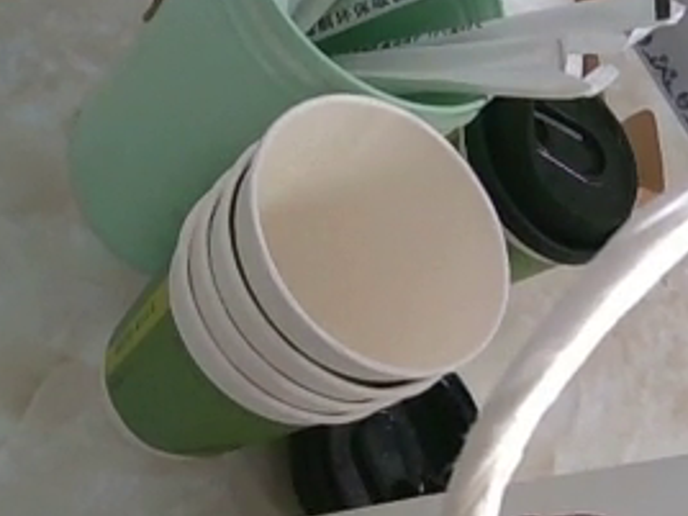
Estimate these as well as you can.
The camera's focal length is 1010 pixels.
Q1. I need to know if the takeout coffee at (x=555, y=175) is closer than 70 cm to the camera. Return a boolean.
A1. true

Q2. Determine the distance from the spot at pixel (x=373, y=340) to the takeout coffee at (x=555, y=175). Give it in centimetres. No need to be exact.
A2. 11 cm

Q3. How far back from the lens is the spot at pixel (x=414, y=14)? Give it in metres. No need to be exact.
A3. 0.38 m

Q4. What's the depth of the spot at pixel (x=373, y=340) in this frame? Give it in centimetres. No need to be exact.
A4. 35 cm

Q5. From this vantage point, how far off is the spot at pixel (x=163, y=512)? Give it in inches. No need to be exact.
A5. 15 in

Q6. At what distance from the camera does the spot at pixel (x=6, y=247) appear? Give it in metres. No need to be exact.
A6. 0.40 m

